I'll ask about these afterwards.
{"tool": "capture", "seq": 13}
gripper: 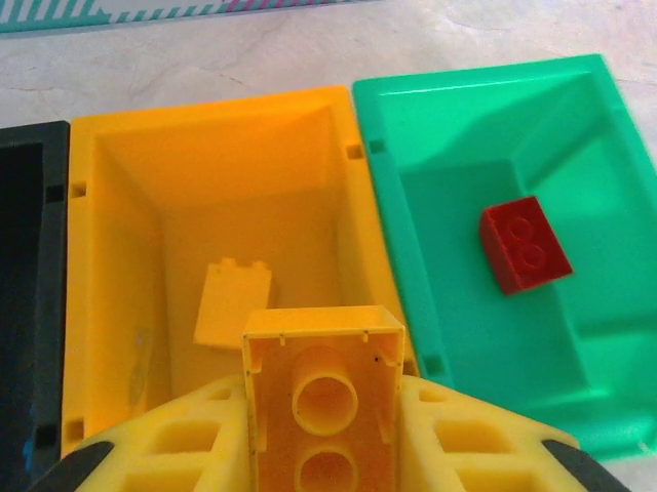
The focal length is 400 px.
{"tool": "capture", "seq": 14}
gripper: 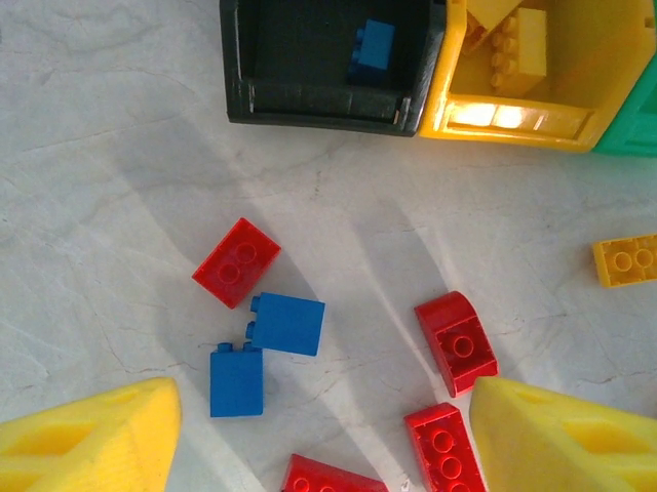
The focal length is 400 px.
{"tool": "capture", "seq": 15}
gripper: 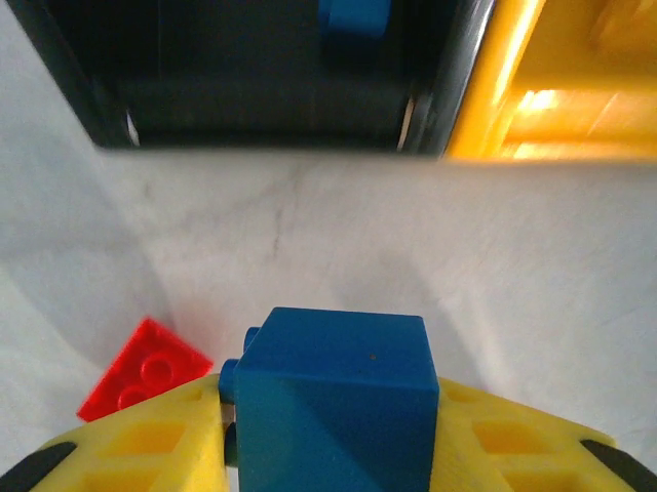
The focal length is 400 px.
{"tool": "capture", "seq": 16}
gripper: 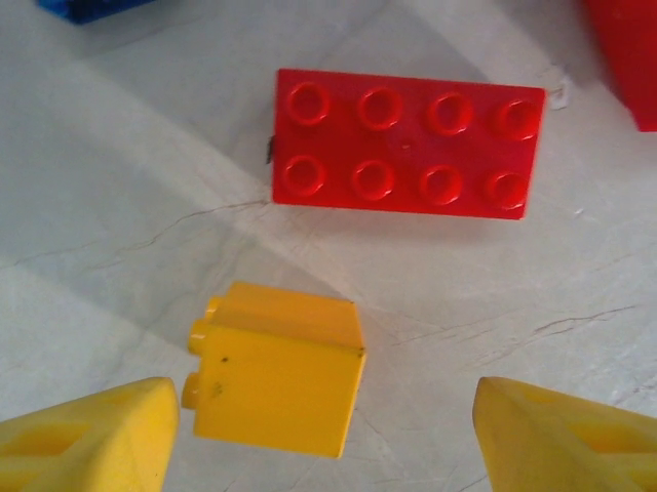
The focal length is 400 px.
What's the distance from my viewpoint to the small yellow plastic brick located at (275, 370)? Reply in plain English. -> The small yellow plastic brick located at (275, 370) is at a depth of 98 millimetres.
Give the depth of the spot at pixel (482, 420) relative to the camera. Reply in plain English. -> The z-distance from the camera to the spot at pixel (482, 420) is 89 millimetres.
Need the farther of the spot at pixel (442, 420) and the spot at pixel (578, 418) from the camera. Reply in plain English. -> Comparing how far the spot at pixel (442, 420) and the spot at pixel (578, 418) are from the camera, the farther is the spot at pixel (442, 420).
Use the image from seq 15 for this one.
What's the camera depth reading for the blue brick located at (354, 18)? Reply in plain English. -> The scene depth at the blue brick located at (354, 18) is 131 millimetres.
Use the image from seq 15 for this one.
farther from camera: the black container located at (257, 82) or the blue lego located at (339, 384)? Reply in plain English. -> Comparing the black container located at (257, 82) with the blue lego located at (339, 384), the object at greater depth is the black container.
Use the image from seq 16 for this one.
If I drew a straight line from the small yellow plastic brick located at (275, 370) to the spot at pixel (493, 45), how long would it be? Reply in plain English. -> distance from the small yellow plastic brick located at (275, 370) to the spot at pixel (493, 45) is roughly 103 millimetres
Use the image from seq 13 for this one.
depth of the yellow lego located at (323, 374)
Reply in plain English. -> The camera is separated from the yellow lego located at (323, 374) by 76 millimetres.
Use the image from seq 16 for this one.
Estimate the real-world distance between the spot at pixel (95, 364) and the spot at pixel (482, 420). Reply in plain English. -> Going straight from the spot at pixel (95, 364) to the spot at pixel (482, 420) covers 117 millimetres.
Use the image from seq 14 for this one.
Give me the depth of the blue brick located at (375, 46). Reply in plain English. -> The distance between the lens and the blue brick located at (375, 46) is 258 millimetres.
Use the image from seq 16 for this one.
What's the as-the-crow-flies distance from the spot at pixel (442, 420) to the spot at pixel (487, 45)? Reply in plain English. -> Going straight from the spot at pixel (442, 420) to the spot at pixel (487, 45) covers 117 millimetres.
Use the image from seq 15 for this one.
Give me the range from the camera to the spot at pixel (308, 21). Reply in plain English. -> The estimated depth of the spot at pixel (308, 21) from the camera is 160 millimetres.
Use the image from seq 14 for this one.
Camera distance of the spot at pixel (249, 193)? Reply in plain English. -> Measured from the camera, the spot at pixel (249, 193) is 273 millimetres away.
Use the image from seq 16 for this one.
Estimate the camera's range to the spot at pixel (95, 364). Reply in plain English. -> Relative to the camera, the spot at pixel (95, 364) sits at a depth of 130 millimetres.
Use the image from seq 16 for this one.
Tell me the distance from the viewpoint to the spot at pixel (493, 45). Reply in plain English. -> The spot at pixel (493, 45) lies at roughly 108 millimetres from the camera.
